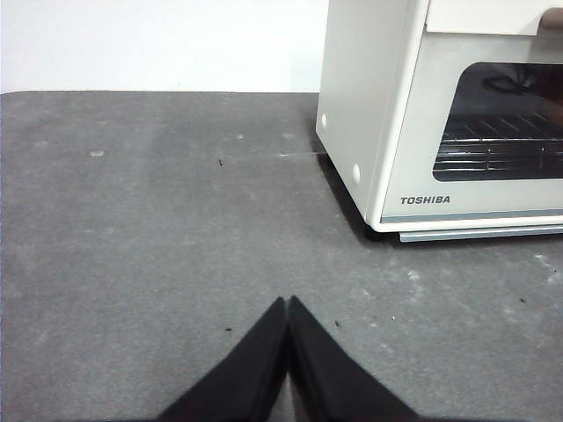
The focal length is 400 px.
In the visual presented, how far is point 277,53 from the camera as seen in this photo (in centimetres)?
66.3

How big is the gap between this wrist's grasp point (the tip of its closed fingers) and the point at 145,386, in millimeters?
147

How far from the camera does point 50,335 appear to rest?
0.821 ft

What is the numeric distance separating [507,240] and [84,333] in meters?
0.351

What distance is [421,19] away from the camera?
0.238 meters

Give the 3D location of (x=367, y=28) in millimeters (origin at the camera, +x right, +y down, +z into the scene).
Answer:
(60, -140, 307)

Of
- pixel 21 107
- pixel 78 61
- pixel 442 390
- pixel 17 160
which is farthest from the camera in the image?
pixel 78 61

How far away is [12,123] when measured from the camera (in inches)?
20.54

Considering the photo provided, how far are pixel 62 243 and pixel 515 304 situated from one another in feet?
1.162

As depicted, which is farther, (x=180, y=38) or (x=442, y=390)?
(x=180, y=38)

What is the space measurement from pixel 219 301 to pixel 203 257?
0.170 feet

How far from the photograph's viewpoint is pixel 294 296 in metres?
0.286

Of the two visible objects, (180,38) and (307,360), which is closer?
(307,360)

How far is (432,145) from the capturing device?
286 millimetres

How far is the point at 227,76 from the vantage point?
672 millimetres

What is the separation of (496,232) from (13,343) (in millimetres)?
363

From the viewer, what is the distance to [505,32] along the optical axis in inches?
9.68

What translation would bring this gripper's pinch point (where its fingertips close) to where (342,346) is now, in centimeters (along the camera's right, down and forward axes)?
(3.4, 5.7, 13.3)

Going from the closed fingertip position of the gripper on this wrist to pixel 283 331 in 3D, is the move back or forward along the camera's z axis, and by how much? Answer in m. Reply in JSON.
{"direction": "back", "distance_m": 0.020}

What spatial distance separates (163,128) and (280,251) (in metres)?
0.295

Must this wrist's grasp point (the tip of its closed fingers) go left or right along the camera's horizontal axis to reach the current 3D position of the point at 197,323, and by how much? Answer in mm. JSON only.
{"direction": "left", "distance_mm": 61}

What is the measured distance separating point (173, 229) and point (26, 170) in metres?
0.196

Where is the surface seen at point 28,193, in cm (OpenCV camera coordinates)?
(-24.8, -1.7, 38.4)

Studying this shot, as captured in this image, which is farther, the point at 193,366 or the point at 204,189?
the point at 204,189

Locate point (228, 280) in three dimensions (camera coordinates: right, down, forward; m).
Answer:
(-0.045, 0.052, 0.302)

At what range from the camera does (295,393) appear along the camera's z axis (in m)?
0.227

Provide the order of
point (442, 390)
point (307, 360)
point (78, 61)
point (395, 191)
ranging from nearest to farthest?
1. point (307, 360)
2. point (442, 390)
3. point (395, 191)
4. point (78, 61)
